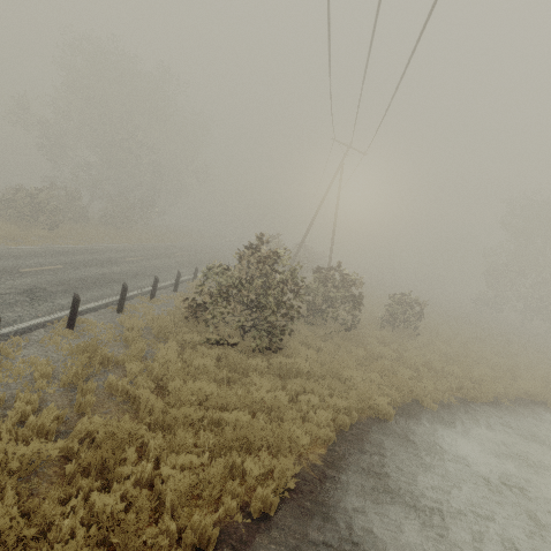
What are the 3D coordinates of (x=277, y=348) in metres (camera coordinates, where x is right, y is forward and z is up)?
(0.11, 11.69, -2.26)

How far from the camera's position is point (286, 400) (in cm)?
917

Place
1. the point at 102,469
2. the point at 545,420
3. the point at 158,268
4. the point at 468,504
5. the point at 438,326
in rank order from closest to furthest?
1. the point at 102,469
2. the point at 468,504
3. the point at 545,420
4. the point at 158,268
5. the point at 438,326

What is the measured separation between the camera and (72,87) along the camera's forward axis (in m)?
33.7

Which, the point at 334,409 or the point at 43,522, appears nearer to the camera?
the point at 43,522

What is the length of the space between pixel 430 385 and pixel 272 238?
1777 centimetres

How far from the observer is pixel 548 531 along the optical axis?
290 inches

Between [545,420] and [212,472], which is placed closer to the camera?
[212,472]

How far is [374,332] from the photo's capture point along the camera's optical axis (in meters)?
17.7

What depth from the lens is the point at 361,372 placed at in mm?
12630

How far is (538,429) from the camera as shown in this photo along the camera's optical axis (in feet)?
41.1

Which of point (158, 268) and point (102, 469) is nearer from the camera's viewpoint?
point (102, 469)

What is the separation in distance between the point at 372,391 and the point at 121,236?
2862cm

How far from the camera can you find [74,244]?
23.6m

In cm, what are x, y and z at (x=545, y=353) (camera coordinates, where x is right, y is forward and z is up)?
(1903, 2483, -545)

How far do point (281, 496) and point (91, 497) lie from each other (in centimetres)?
288

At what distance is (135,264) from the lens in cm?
2122

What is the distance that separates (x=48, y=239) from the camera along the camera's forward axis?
23852 millimetres

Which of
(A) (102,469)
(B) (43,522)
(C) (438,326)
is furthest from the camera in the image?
(C) (438,326)

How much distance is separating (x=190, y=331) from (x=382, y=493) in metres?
7.37

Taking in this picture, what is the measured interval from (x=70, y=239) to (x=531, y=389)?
2808cm

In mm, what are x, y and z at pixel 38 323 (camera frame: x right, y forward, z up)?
(-6282, 10506, -1247)
